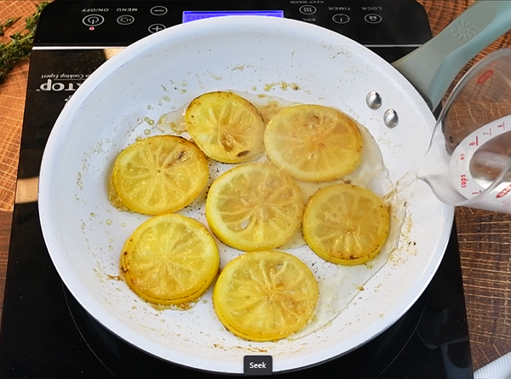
### Of the caramelized lemon slice at column 265, row 295 and the cooktop display screen, which one is farther from the camera?
The cooktop display screen.

### Judging by the image, how wide do you think the caramelized lemon slice at column 265, row 295 is (cm)?
6.3cm.

### What's the actual width across the white pan interior (cm)?
24.5cm.

### Figure out the length of the cooktop display screen. Give it in cm.
7.1cm.

### how far away is the cooktop display screen at column 229, row 13 from the caramelized lemon slice at column 265, row 295
Give it in cm.
21.6cm.

### Distance of the white pan interior from the lens (cm)?
59.1cm.

